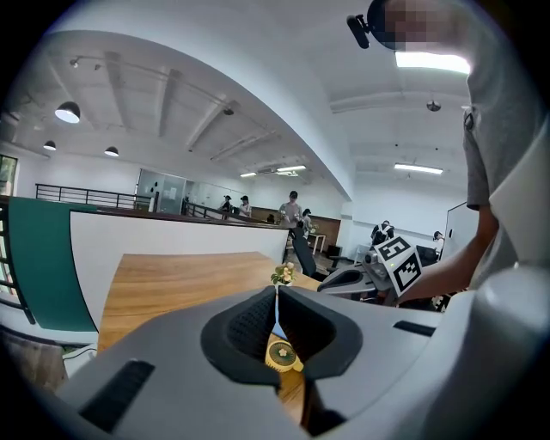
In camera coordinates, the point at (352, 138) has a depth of 277.0 cm.
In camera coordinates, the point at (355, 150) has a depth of 310.8 cm.
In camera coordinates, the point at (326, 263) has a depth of 372.2 cm.
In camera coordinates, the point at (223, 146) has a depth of 467.1 cm.
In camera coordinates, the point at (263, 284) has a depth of 63.8 cm.
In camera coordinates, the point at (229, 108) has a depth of 189.2 cm.
